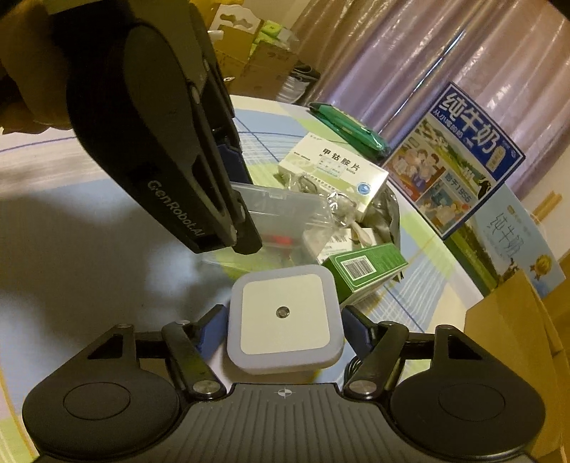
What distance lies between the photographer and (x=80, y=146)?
6.83 inches

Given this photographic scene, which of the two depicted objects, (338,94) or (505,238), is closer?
(505,238)

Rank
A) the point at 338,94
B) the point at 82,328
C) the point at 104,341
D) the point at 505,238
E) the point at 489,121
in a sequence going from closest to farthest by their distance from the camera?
the point at 104,341 → the point at 82,328 → the point at 489,121 → the point at 505,238 → the point at 338,94

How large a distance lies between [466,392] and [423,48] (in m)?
1.655

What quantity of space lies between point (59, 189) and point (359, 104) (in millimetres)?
1595

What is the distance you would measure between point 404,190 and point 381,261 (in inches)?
16.38

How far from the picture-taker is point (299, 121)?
0.503 meters

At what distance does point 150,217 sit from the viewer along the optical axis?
0.572ft

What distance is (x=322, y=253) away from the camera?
21.0 centimetres

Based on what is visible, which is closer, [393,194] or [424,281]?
[393,194]

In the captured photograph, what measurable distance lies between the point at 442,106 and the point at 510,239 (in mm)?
313

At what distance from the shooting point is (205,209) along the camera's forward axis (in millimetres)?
74

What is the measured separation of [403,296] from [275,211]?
219 mm

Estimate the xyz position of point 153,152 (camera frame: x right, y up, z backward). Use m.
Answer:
(-0.029, 0.021, -0.051)

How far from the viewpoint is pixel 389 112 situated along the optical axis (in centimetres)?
127.5

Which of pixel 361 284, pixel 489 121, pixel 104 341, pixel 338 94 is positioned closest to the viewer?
pixel 104 341

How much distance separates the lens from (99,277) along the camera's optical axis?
0.127 metres

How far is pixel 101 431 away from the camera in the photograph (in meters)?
0.034

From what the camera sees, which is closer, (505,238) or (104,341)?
(104,341)

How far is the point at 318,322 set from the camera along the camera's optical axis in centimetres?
11.8

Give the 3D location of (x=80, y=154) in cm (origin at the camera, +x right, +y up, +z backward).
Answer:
(-17.5, 8.0, -16.9)

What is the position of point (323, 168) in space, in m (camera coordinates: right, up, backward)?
(0.046, 0.090, -0.298)

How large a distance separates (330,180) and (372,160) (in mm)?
339
